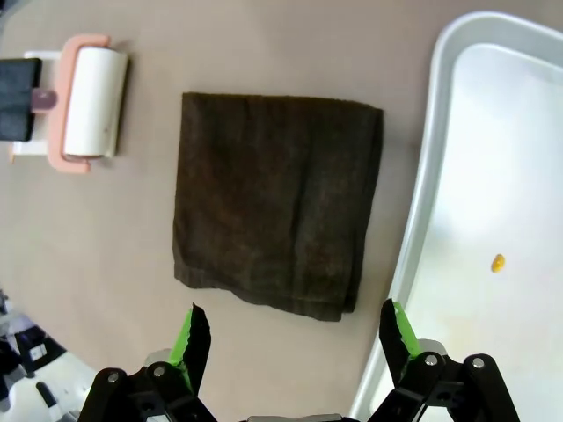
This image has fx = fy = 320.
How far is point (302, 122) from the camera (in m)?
0.220
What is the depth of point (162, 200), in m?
0.286
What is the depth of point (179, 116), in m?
0.266
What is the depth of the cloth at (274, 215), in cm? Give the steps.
True span ≈ 16.3 cm
Opposite edges: (268, 306), (284, 96)
Span in pixels = √((284 − 268)² + (306 − 96)²) = 211 px
Depth = focal length × true span ÷ span in pixels = 320 × 16.3 ÷ 211 = 24.7 cm
